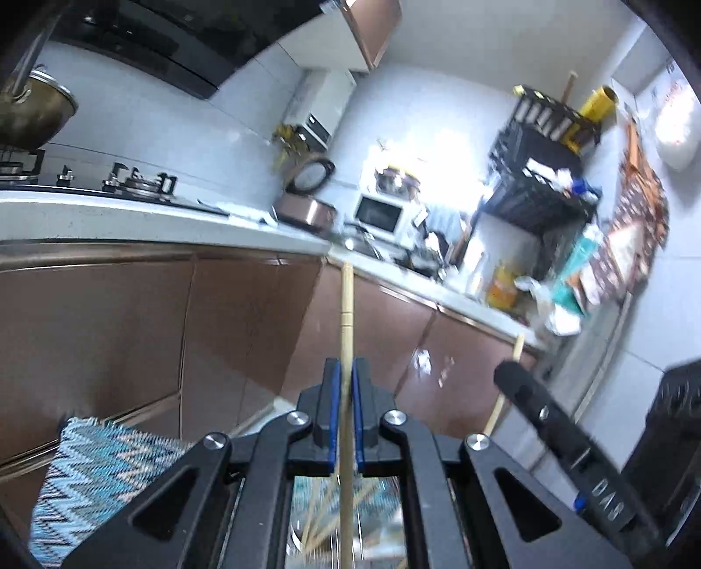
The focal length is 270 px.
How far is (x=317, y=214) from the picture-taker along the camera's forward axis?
4.357 ft

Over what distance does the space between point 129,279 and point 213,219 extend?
0.195m

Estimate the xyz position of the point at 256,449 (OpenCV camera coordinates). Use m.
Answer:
(-0.026, 0.045, 0.066)

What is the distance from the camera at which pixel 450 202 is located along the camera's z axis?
141.4 centimetres

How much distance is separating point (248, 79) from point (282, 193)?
0.718 metres

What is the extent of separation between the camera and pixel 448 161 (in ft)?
4.480

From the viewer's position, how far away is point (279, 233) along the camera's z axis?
66.2cm

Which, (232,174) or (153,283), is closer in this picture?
(153,283)

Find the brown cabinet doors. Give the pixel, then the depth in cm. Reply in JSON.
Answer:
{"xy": [132, 324], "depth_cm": 33.9}

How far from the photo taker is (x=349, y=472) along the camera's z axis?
0.347 ft

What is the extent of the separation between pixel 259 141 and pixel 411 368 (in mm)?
1224

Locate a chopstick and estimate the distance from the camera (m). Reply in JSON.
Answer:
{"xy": [347, 315], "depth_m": 0.127}

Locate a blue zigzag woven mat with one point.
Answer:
(88, 473)

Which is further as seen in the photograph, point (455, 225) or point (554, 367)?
point (455, 225)

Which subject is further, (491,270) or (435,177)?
(435,177)

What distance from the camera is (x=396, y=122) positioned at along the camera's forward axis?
4.622ft

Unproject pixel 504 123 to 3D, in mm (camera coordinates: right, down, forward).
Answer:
(978, -1067, 1211)

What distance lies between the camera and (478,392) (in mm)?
879

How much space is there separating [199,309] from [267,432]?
1.661ft

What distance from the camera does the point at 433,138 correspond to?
136.5 cm
